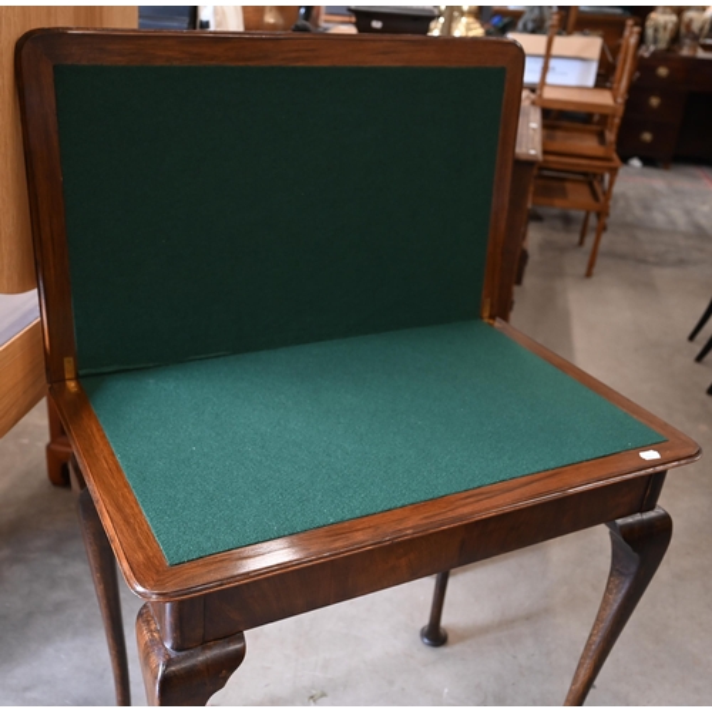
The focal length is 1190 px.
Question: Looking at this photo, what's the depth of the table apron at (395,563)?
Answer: Close to 160.5 centimetres.

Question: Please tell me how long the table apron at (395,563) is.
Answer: 69.8 centimetres end to end.

